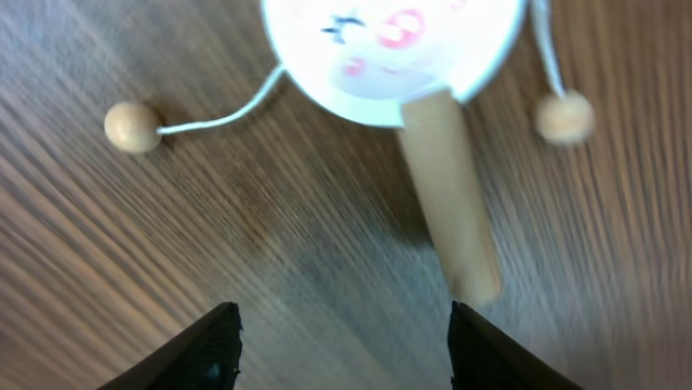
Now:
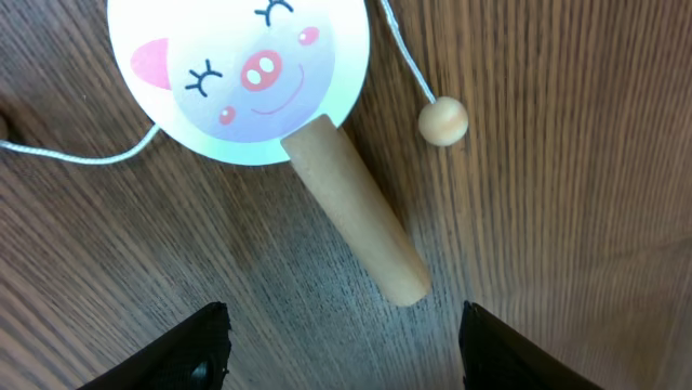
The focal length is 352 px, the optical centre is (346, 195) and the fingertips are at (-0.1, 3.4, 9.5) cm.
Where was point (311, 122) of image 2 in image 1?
[434, 93]
